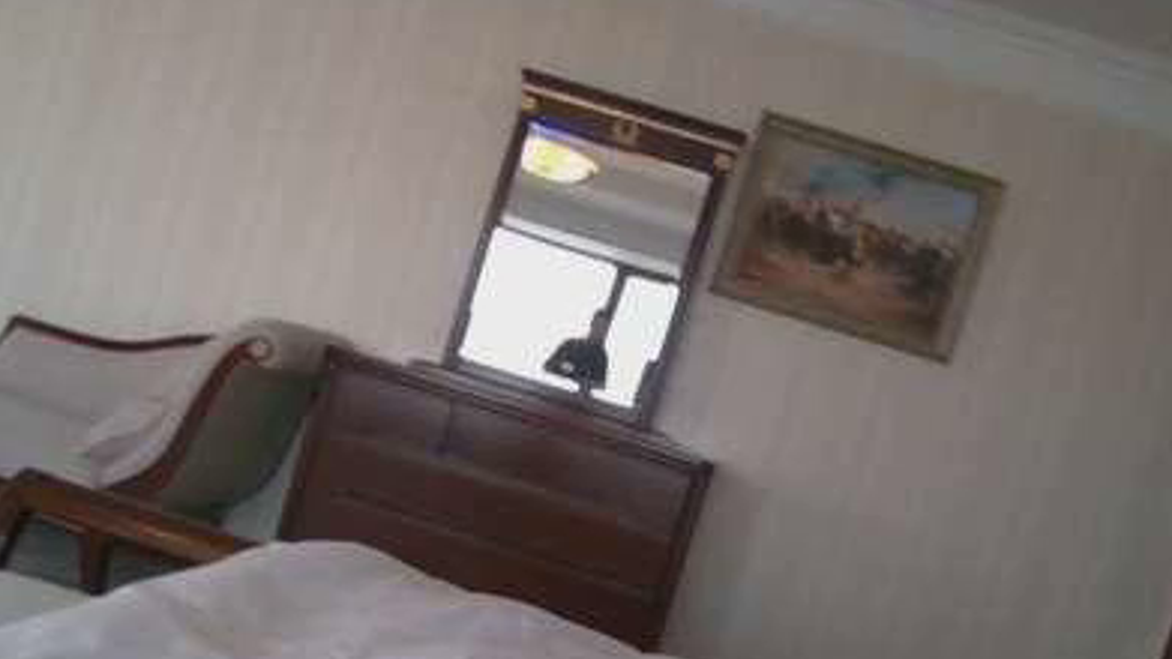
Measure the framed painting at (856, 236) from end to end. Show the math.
Physical span ≈ 78.1 cm
Edge pixels: (736, 201), (975, 272)
Apparent span = √((975 − 736)² + (272 − 201)²) = 249 px
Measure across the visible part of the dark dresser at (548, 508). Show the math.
Physical span ≈ 111.7 cm
Edge pixels: (306, 435), (685, 550)
Apparent span = √((685 − 306)² + (550 − 435)²) = 396 px
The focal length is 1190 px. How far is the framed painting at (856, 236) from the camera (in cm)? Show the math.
Depth = focal length × physical span / apparent span = 1190 × 78.1 / 249 = 373.2 cm
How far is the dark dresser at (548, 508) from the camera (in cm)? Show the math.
Depth = focal length × physical span / apparent span = 1190 × 111.7 / 396 = 335.7 cm
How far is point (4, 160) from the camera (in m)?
3.798
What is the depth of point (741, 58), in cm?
372.0
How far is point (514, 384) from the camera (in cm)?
375.3
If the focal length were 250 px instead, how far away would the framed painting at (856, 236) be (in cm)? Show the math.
Depth = focal length × physical span / apparent span = 250 × 78.1 / 249 = 78.4 cm
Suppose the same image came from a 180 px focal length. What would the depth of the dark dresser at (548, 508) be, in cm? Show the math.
Depth = focal length × physical span / apparent span = 180 × 111.7 / 396 = 50.8 cm
